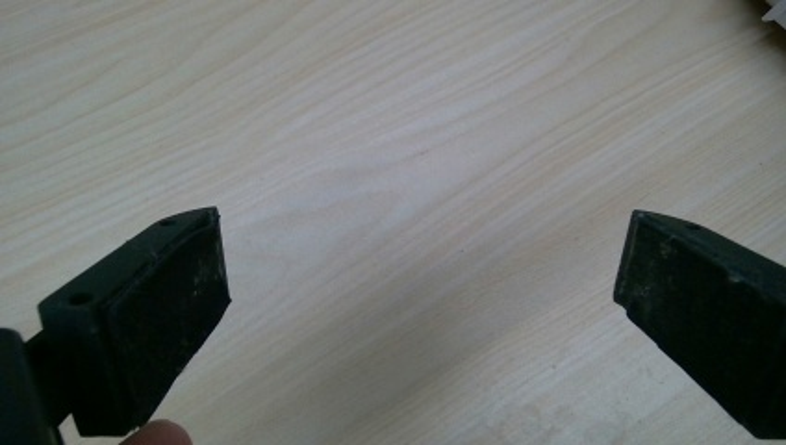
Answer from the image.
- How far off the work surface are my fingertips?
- Approx. 7.0 centimetres.
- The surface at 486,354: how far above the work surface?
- Approx. 0.0 centimetres.
